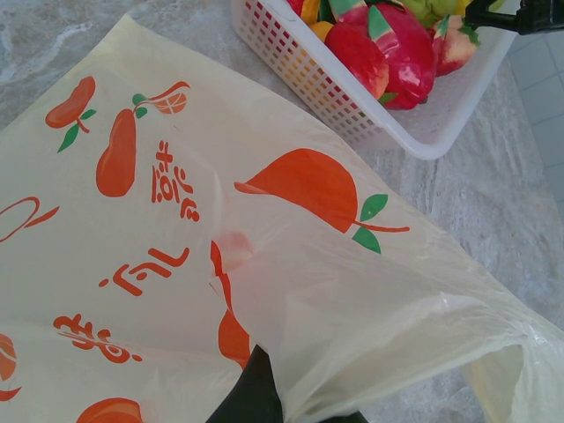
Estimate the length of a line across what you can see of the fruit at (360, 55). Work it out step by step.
Real size ≈ 6.8 cm
Edges: (333, 27), (387, 83)
Size in the image = √((387 - 333)² + (83 - 27)²) = 78 px
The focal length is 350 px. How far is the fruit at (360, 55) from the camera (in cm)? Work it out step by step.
Depth = focal length × real size / size in the image = 350 × 6.8 / 78 = 30.5 cm
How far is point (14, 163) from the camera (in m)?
0.25
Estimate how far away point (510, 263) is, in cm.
46.8
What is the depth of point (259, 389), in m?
0.07
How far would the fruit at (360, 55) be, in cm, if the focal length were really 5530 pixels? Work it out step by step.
Depth = focal length × real size / size in the image = 5530 × 6.8 / 78 = 482.1 cm
